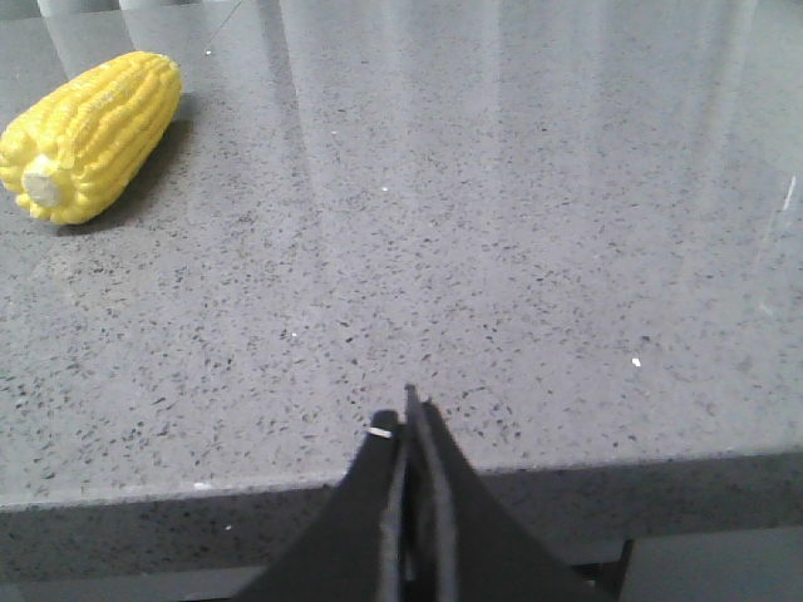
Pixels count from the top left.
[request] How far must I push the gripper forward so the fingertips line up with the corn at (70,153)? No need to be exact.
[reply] 0.17 metres more.
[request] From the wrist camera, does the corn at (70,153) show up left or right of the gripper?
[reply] Left!
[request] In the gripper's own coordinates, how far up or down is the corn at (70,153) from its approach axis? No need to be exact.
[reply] Move the gripper 0.03 metres up.
